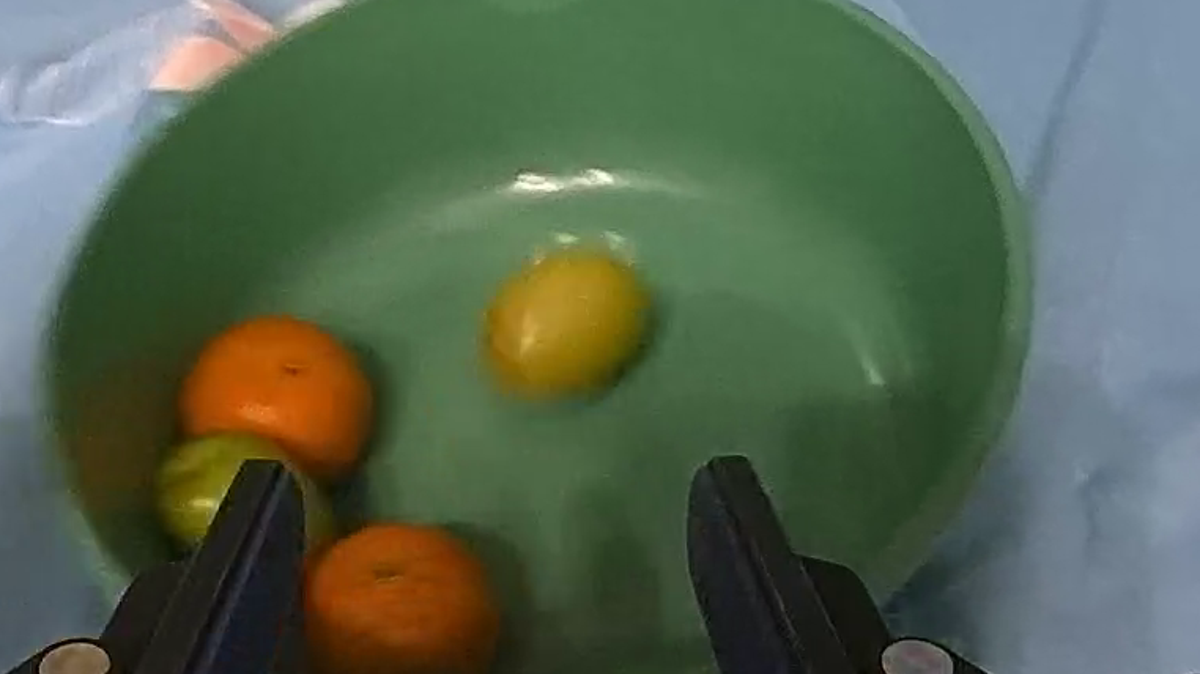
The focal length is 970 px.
Operator: From the camera's view, would pushing the green fruit @ [197, 474] on its left side make it slide toward the yellow-green fruit @ [566, 318]?
Robot: yes
Operator: Seen from the camera, in which direction would pushing the yellow-green fruit @ [566, 318] sideways never bring it nearer to the green fruit @ [197, 474]: right or left?
Robot: right
Operator: After a vertical flip of this frame, where would the green bowl @ [810, 197] appear: right or left?
Robot: right
